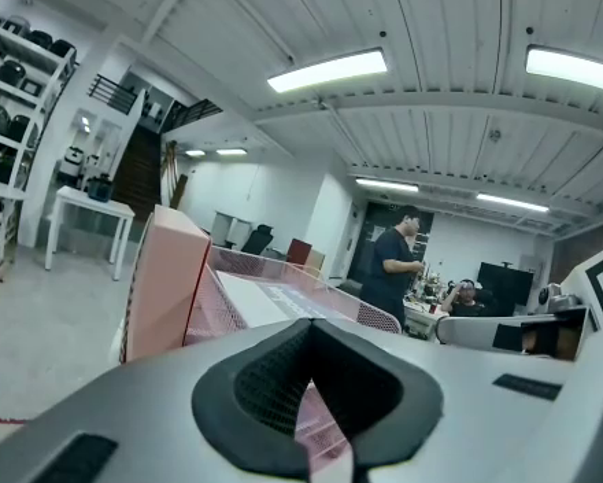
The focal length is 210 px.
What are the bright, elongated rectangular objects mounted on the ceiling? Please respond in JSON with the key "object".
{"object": "ceiling lights"}
Need depth of the point at pixel <165, 279> from the camera. (in feet) Number only.
0.6
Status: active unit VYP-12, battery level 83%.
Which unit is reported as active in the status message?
Unit VYP-12
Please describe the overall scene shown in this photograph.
The photograph shows a bright indoor workspace with a white ribbed ceiling and rectangular lights, viewed through a wide-angle lens. A gripper is in the foreground, with a pink box and a pink mesh container just beyond it. In the background, one person stands and another is seated near a cluttered table, while shelves and a small white table are on the left.
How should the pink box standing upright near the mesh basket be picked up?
Grip it gently across its narrow sides and lift it straight up so that it does not catch on the mesh.
How far back from the lens is the spot at pixel <306, 100>, in feet? Number only.
8.0
